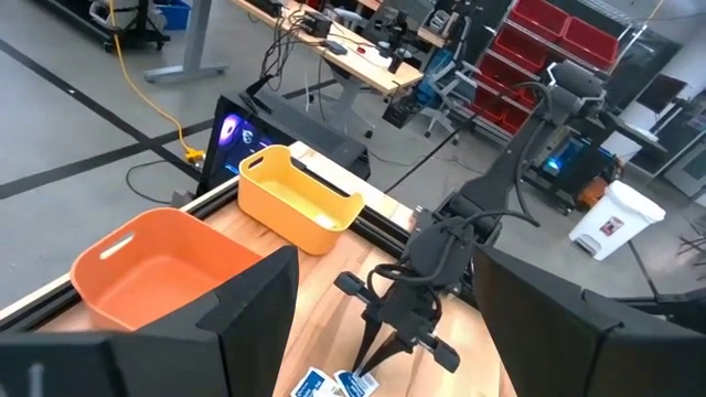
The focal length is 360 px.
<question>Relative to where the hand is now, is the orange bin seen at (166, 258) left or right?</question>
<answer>The orange bin seen at (166, 258) lies to the gripper's left.</answer>
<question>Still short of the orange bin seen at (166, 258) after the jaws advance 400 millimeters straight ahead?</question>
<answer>No.</answer>
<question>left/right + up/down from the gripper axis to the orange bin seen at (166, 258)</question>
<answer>In the gripper's frame, pointing the fingers straight at the orange bin seen at (166, 258) calls for a shift of 261 millimeters left and 174 millimeters down.</answer>
